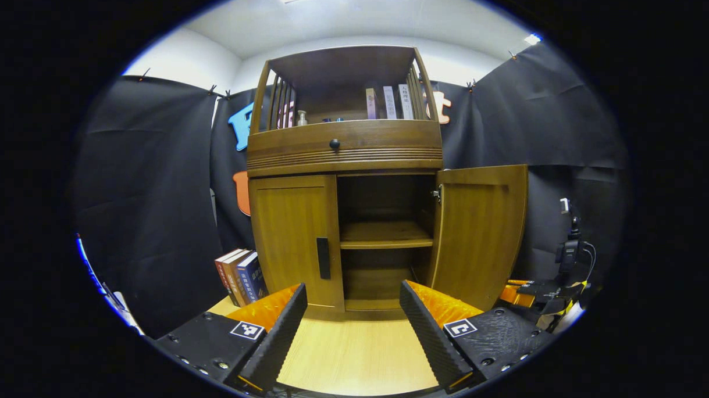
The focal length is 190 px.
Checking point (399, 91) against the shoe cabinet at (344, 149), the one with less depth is the shoe cabinet at (344, 149).
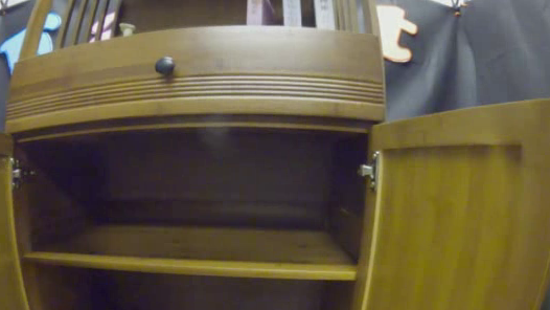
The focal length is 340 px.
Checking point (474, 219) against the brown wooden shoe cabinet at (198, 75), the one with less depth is point (474, 219).
